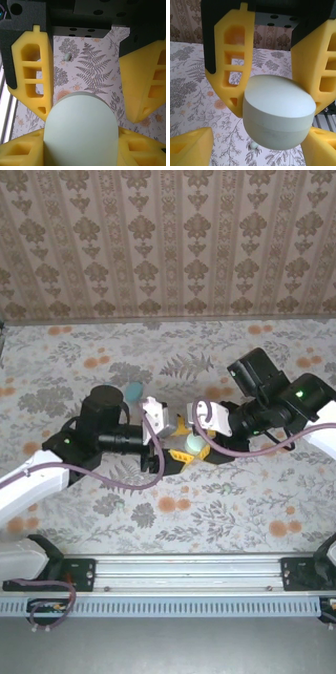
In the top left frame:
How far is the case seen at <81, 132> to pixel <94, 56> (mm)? 327 millimetres
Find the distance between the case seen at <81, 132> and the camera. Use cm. 6.8 centimetres
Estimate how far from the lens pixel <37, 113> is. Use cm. 8.7 centimetres
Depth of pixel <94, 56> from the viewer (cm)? 37.9 centimetres
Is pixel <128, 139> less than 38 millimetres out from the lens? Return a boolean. False
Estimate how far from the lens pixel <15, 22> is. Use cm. 6.8 centimetres
